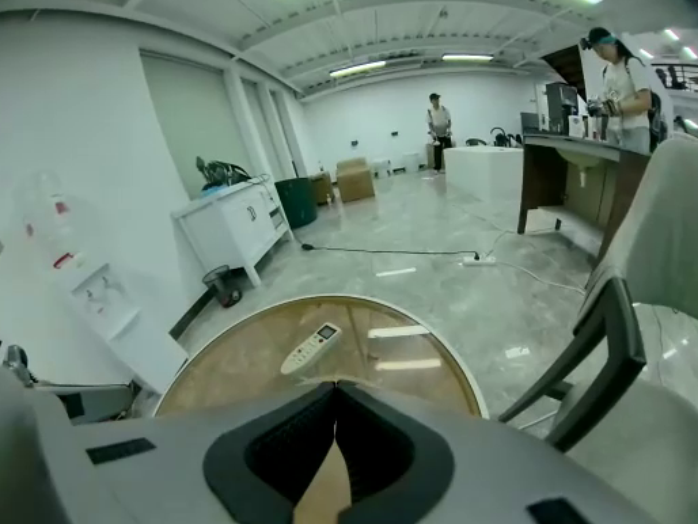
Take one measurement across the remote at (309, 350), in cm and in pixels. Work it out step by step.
Physical size ≈ 12.8 cm
Edges: (285, 375), (336, 324)
Size in pixels = √((336 − 285)² + (375 − 324)²) = 72 px
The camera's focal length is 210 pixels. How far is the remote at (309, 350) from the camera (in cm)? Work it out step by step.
Depth = focal length × physical size / size in pixels = 210 × 12.8 / 72 = 37.3 cm
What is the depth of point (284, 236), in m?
2.436
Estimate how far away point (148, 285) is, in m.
1.118
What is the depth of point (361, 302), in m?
0.468
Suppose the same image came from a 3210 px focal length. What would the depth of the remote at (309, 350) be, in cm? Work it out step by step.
Depth = focal length × physical size / size in pixels = 3210 × 12.8 / 72 = 570.7 cm
